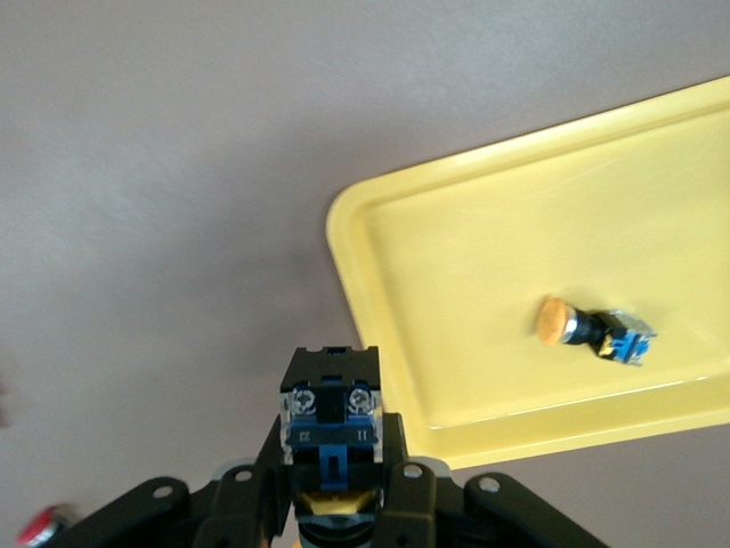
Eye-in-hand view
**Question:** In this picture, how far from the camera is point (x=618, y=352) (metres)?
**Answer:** approximately 0.333 metres

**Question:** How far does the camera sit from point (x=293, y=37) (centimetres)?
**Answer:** approximately 30.3 centimetres

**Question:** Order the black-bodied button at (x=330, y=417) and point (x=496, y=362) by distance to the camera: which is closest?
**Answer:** the black-bodied button at (x=330, y=417)

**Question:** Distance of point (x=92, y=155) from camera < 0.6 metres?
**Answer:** yes

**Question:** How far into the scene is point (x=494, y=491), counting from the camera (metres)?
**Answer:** approximately 0.105 metres

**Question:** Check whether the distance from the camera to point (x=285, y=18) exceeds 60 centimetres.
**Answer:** no

